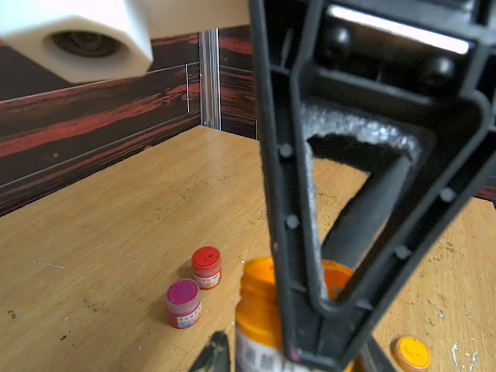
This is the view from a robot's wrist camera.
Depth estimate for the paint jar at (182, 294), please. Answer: ~0.295 metres
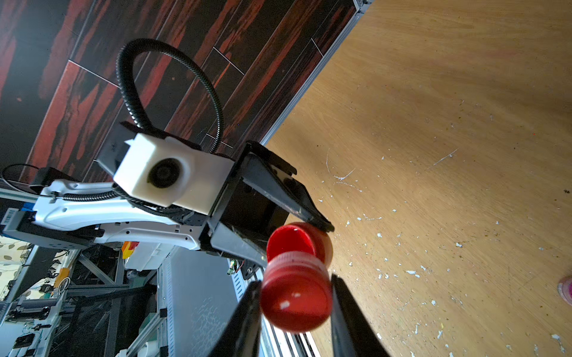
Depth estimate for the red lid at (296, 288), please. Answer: ~0.081 metres
